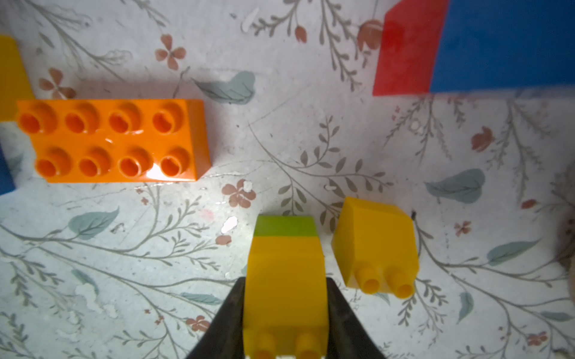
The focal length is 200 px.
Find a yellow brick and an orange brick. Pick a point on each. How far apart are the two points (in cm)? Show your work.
Yellow brick: pixel (374, 247), depth ≈ 9.2 cm
Orange brick: pixel (98, 141), depth ≈ 8.0 cm
Offset in the image plane ≈ 12.4 cm
Depth offset = 9.2 − 8.0 = 1.2 cm
Straight-line distance = √(offset in the image plane² + depth offset²) = √(12.4² + 1.2²) = 12.5 cm
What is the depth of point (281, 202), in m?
0.111
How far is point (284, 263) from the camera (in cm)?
8.1
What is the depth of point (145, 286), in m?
0.126
